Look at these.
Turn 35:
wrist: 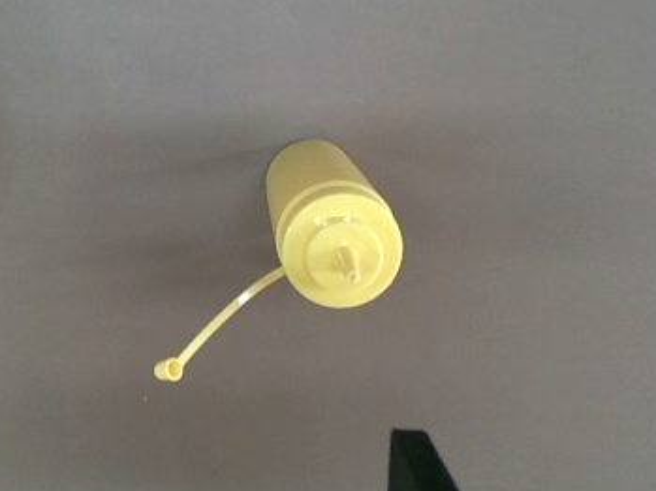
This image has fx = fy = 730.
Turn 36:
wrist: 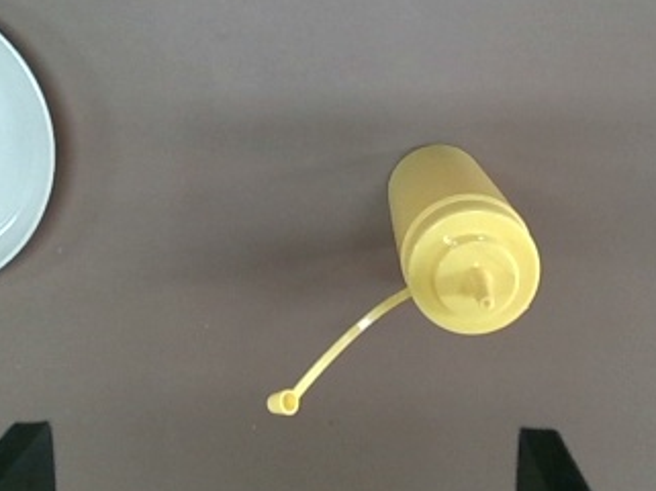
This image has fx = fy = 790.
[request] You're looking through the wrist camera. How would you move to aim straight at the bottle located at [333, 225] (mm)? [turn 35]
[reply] right 63 mm, up 16 mm
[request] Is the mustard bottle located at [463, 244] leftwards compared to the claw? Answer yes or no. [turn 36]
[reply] no
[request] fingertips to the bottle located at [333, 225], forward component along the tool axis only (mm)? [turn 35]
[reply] 197 mm
